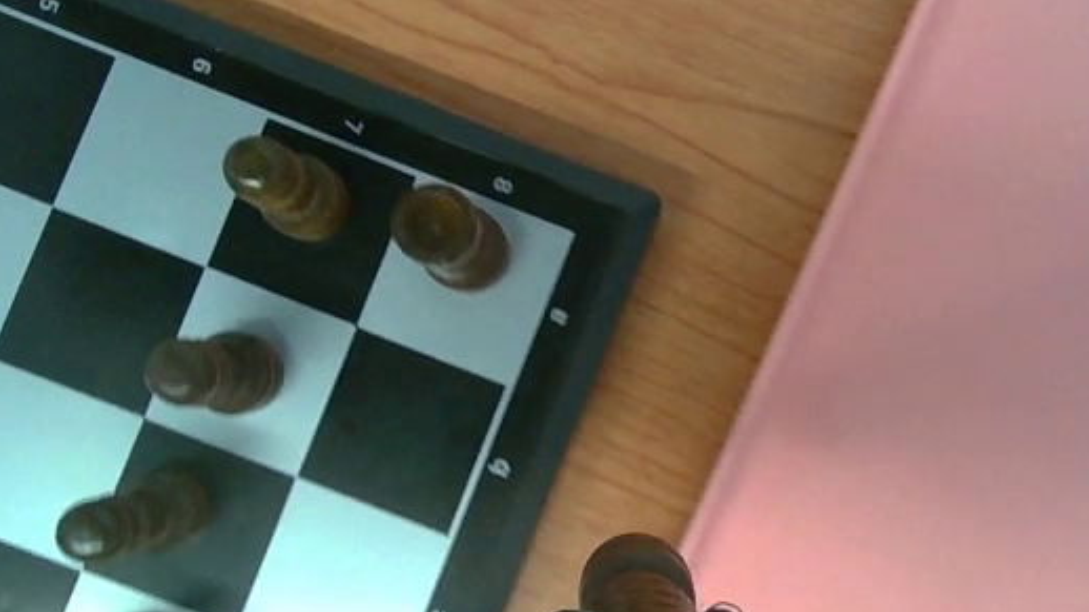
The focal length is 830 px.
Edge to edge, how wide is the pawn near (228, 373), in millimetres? 12 millimetres.
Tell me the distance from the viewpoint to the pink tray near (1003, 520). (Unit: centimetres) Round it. 18 centimetres.
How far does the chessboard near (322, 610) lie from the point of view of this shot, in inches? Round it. 6 inches.
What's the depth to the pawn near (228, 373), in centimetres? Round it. 14 centimetres.
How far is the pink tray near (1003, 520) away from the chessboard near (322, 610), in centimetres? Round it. 14 centimetres.
